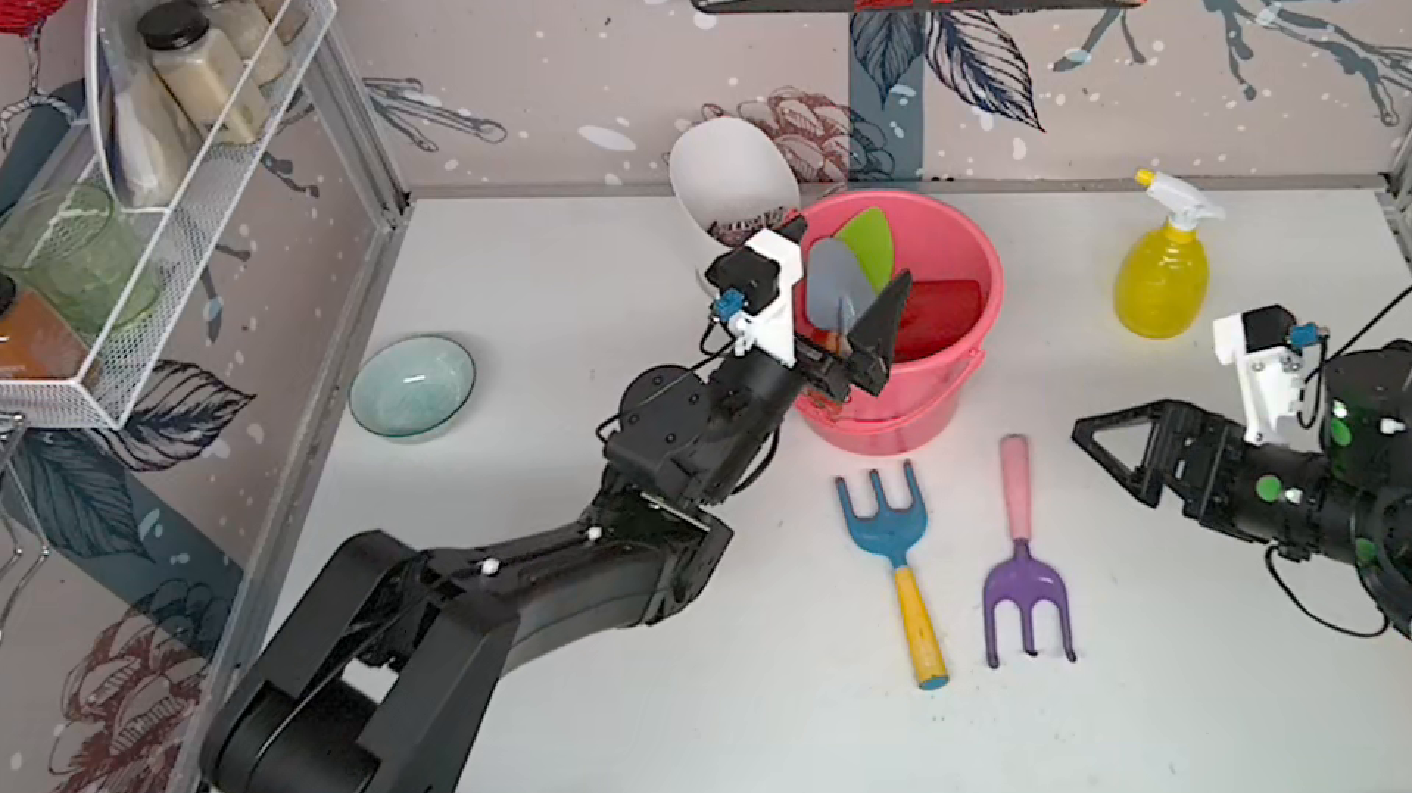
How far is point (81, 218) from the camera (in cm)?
71.0
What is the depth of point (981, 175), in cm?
127.0
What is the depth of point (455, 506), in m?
0.980
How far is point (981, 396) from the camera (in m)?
1.061
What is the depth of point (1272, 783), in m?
0.835
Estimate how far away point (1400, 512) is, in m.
0.559
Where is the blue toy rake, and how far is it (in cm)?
(895, 534), 93.6 cm
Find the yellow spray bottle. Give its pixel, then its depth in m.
(1160, 280), 1.113 m
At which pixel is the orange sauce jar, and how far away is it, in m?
(24, 339), 0.623 m
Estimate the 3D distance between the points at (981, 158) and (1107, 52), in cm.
18.7
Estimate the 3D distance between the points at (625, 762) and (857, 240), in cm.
48.2
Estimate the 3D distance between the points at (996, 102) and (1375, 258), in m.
0.463
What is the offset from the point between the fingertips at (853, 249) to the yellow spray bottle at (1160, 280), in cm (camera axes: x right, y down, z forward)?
32.2, 2.4, 33.5
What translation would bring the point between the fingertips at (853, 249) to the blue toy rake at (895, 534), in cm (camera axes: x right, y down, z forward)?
3.8, 24.6, 15.8
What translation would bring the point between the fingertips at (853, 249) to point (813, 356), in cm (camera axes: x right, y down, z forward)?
-2.7, 7.4, -6.1
